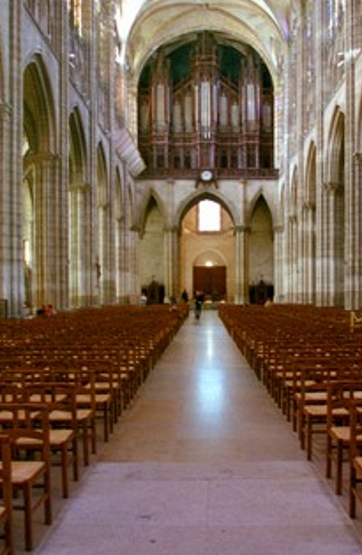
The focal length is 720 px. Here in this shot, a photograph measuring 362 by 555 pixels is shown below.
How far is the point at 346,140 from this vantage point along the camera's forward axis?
25.4m

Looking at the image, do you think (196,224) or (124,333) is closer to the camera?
(124,333)

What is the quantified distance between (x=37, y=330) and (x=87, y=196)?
57.3 ft

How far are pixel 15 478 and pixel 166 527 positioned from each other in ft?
3.43

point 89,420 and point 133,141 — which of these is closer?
point 89,420

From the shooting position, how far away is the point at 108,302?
38886 mm

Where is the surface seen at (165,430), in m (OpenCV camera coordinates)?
(-0.17, 1.64, 7.87)

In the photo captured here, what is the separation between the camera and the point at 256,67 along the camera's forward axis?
165 feet

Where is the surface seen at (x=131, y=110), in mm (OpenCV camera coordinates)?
(-3373, -11456, 48344)

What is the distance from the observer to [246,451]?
6.75 m

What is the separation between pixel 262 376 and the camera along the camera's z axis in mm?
11832

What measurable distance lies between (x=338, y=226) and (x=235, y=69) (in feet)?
82.3

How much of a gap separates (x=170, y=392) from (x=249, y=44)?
143ft

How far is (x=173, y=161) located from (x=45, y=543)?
155 ft

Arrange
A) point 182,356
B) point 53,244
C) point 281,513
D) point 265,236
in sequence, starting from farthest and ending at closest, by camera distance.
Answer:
point 265,236 > point 53,244 > point 182,356 > point 281,513

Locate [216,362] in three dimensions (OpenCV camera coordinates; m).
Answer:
(0.76, 1.80, 15.52)

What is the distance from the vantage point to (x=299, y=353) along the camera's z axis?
9.30 m

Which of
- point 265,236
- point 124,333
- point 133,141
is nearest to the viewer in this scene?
point 124,333

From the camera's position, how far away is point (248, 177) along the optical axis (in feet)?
163

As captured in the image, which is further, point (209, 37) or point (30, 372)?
point (209, 37)

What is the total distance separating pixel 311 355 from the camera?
9051 millimetres

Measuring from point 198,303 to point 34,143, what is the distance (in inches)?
638

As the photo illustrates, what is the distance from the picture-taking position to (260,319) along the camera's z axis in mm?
19495
